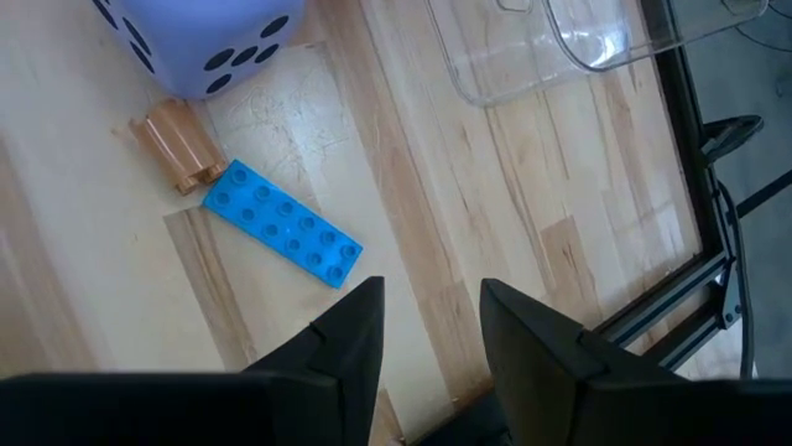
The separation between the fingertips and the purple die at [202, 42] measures 5.8 inches.
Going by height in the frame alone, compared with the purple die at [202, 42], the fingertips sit lower.
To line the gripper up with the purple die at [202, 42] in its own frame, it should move 3.7 inches to the left and 2.7 inches up.
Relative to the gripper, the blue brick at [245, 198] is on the left.
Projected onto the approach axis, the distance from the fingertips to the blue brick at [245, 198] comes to 5.1 inches.
